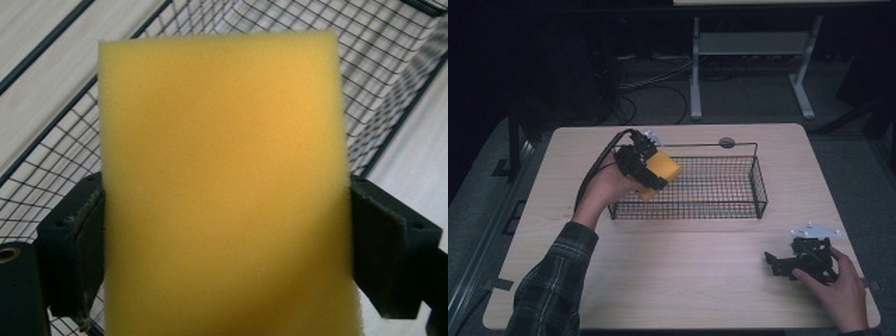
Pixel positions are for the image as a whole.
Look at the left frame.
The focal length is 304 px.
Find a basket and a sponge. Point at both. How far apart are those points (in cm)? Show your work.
Basket: pixel (388, 77), depth ≈ 24.0 cm
Sponge: pixel (223, 182), depth ≈ 7.9 cm
Offset in the image plane ≈ 16.7 cm
Depth offset = 24.0 − 7.9 = 16.1 cm
Straight-line distance = √(offset in the image plane² + depth offset²) = √(16.7² + 16.1²) = 23.2 cm
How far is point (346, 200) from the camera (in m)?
0.082
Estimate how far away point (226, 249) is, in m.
0.078
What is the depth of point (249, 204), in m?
0.078
